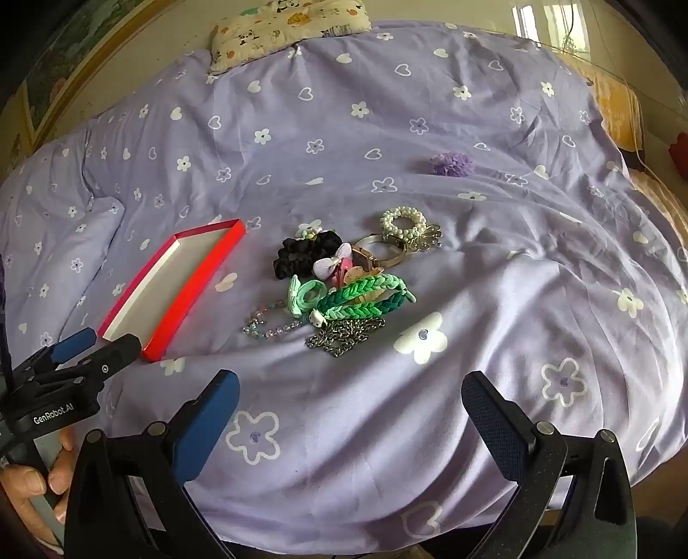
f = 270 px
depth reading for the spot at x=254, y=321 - 26.5 cm
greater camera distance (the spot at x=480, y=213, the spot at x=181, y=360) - the spot at x=480, y=213
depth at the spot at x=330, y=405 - 16.8 cm
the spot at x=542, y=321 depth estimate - 18.5 cm
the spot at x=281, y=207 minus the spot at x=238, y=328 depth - 18.6 cm
